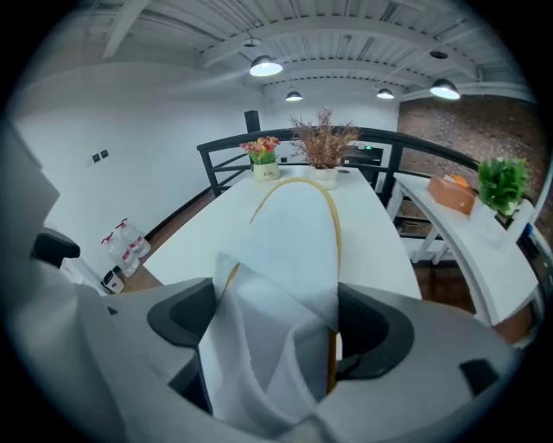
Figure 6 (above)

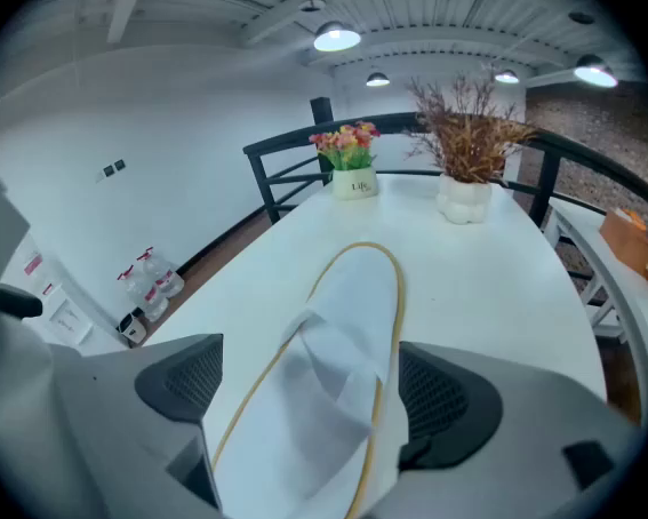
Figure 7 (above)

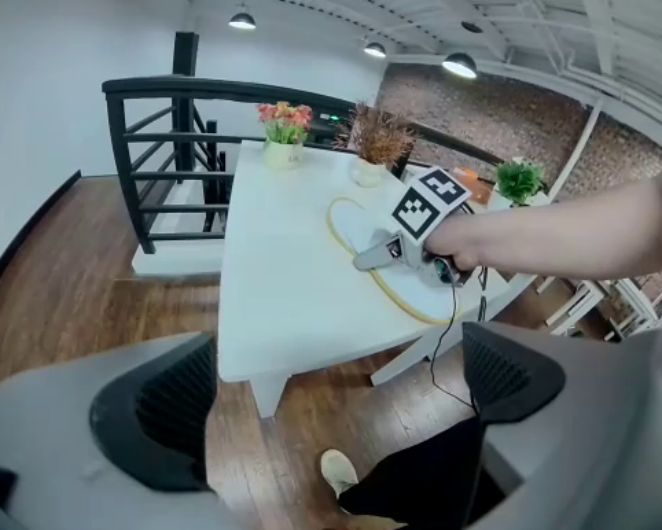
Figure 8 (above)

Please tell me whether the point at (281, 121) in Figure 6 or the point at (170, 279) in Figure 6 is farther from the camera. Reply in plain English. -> The farther one is the point at (281, 121) in Figure 6.
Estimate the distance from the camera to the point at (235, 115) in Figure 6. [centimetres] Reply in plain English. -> That's 294.2 centimetres.
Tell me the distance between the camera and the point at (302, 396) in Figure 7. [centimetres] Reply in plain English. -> Around 12.9 centimetres.
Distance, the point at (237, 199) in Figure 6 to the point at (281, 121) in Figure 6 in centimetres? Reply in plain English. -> I get 565.0 centimetres.
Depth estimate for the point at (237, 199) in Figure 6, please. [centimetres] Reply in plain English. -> I'd say 48.0 centimetres.
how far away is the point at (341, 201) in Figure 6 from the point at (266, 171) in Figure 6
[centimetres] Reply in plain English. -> Somewhere around 34.9 centimetres.
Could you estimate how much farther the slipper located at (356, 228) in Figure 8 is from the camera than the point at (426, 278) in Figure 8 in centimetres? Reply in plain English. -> 6.3 centimetres farther.
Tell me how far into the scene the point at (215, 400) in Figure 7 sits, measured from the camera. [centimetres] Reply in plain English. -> Somewhere near 12.6 centimetres.
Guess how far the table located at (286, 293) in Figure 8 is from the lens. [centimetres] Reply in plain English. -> Around 29.2 centimetres.
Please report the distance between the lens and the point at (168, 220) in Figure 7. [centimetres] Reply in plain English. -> Estimated at 143.7 centimetres.
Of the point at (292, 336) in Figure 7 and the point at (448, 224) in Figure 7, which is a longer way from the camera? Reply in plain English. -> The point at (448, 224) in Figure 7 is the farther one.
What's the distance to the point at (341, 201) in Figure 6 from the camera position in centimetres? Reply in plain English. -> It's roughly 38.9 centimetres from the lens.
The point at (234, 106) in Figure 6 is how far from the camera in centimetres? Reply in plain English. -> I'd say 282.2 centimetres.
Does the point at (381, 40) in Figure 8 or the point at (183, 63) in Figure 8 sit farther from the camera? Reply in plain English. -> The point at (381, 40) in Figure 8, it's more distant.
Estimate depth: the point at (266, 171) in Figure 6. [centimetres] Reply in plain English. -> Roughly 57.2 centimetres from the viewpoint.
